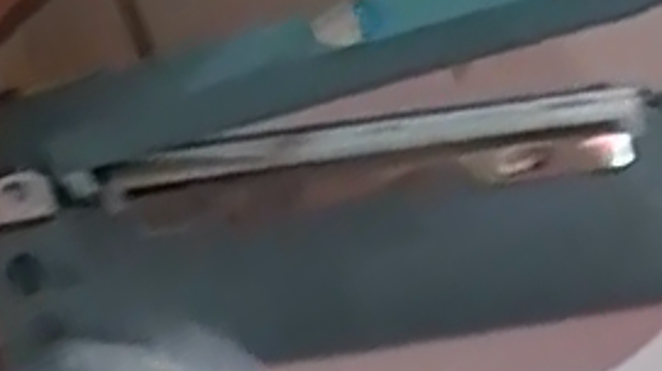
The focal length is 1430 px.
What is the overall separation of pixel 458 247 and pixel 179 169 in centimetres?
12.0

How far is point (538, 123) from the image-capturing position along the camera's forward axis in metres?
0.573

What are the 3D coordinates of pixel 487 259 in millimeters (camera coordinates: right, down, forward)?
(65, 31, 594)

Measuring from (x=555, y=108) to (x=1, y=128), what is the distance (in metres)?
0.218

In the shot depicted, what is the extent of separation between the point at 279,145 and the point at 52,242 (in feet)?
0.309

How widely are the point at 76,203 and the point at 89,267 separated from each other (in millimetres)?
26

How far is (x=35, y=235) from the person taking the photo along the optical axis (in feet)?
1.783

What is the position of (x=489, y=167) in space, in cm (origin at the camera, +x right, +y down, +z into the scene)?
(6.4, -0.7, 57.2)

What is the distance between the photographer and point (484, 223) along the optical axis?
0.585m

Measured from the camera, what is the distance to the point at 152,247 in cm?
56.2

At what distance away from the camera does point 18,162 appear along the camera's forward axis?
543 mm

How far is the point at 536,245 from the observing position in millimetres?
593

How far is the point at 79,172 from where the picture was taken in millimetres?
549

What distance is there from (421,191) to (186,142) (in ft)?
0.314

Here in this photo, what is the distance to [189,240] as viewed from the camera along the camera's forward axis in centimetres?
56.4

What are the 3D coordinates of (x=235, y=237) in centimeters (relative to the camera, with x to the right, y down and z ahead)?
(-3.8, 2.1, 56.7)

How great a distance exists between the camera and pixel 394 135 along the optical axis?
1.835 feet

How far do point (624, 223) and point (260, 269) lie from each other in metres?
0.153
